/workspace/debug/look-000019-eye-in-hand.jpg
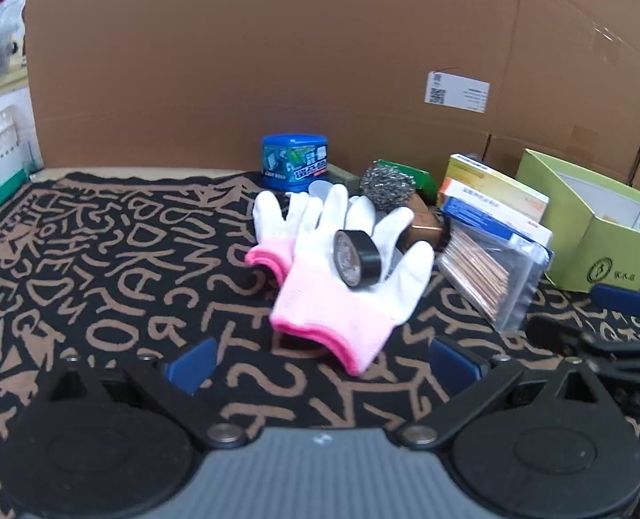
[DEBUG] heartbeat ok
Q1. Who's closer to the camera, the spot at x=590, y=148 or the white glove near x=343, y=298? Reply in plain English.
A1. It looks like the white glove near x=343, y=298 is nearer.

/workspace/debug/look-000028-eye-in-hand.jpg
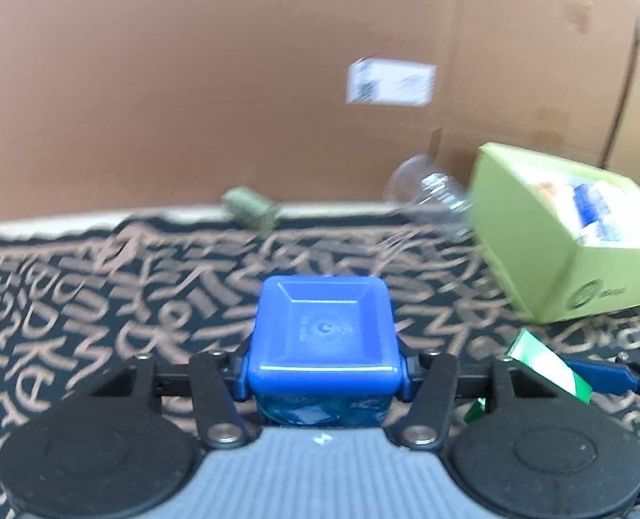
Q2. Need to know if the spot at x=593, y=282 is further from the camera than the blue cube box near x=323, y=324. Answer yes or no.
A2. Yes.

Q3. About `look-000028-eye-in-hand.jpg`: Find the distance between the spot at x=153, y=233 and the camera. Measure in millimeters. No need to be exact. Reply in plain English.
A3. Approximately 278 mm.

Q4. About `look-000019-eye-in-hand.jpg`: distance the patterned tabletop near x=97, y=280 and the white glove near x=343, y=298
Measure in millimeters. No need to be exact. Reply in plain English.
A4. About 191 mm, straight-line.

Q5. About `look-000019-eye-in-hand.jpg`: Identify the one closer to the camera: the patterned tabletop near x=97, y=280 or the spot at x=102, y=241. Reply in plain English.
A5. The closer one is the patterned tabletop near x=97, y=280.

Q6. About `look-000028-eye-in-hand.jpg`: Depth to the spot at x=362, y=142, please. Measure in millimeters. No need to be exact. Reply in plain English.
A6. That's 313 mm.

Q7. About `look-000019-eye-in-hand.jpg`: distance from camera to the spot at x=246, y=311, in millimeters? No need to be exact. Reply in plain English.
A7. 220 mm, roughly.

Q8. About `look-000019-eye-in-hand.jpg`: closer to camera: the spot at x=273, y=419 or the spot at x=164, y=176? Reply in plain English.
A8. The spot at x=273, y=419 is closest.

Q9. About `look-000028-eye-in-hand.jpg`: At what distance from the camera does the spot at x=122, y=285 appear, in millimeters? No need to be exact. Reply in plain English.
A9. Estimated at 232 mm.

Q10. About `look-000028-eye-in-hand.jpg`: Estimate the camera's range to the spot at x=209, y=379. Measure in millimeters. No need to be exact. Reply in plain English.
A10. Roughly 83 mm.

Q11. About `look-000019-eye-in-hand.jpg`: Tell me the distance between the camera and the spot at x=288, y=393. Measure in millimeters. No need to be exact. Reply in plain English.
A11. 175 mm from the camera.

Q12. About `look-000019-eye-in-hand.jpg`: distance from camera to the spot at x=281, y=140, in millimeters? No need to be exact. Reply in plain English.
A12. The depth is 327 mm.

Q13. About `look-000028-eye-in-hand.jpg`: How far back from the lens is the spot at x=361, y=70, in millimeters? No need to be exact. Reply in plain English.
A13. Estimated at 264 mm.

